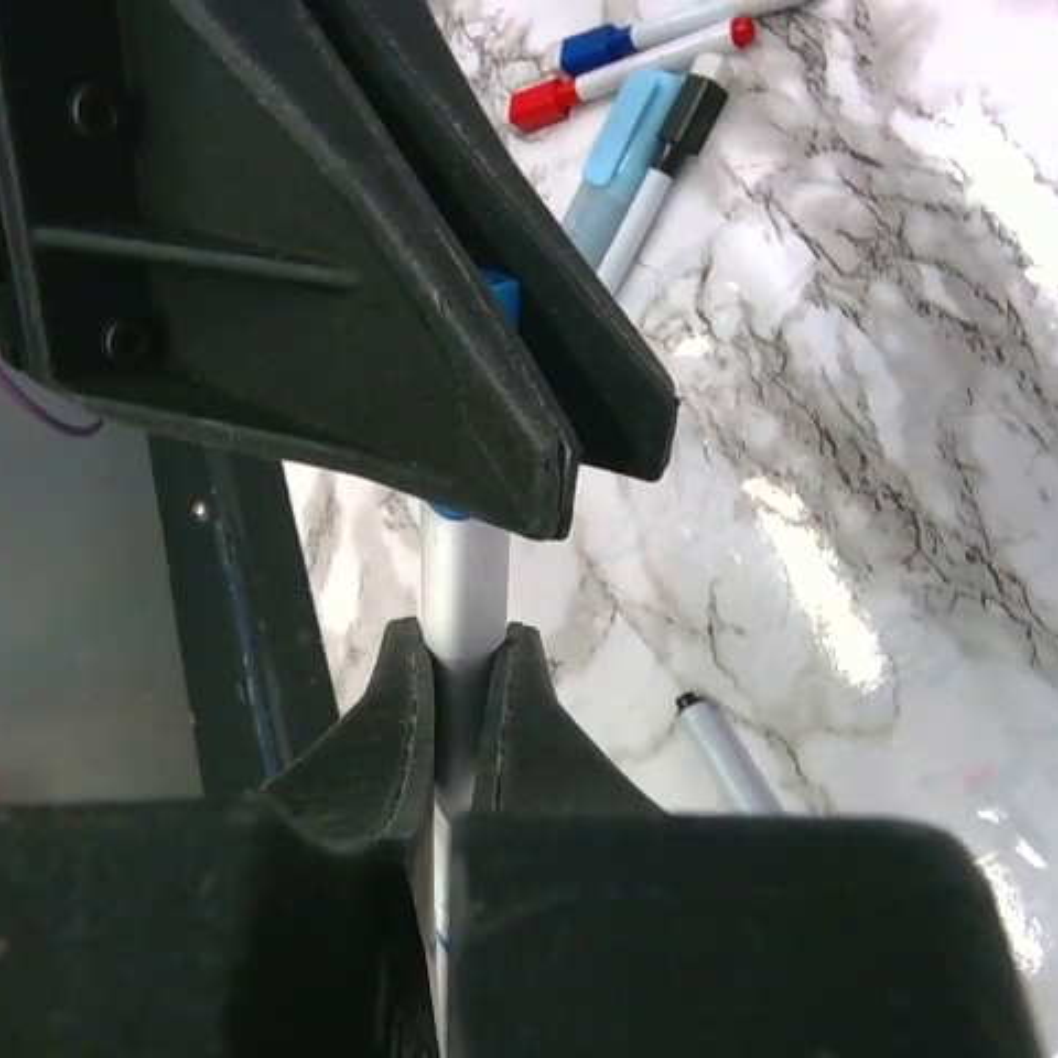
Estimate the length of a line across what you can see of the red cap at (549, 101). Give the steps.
Actual size ≈ 3.0 cm
Edges: (510, 115), (577, 93)
Apparent size = sqrt((577 - 510)^2 + (115 - 93)^2) = 71 px
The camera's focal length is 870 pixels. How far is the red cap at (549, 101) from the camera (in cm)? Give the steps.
Depth = focal length * actual size / apparent size = 870 * 3.0 / 71 = 36.8 cm
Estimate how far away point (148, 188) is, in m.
0.120
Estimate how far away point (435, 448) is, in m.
0.106
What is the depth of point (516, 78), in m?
0.374
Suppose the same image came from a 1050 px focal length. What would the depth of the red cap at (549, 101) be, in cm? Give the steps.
Depth = focal length * actual size / apparent size = 1050 * 3.0 / 71 = 44.4 cm
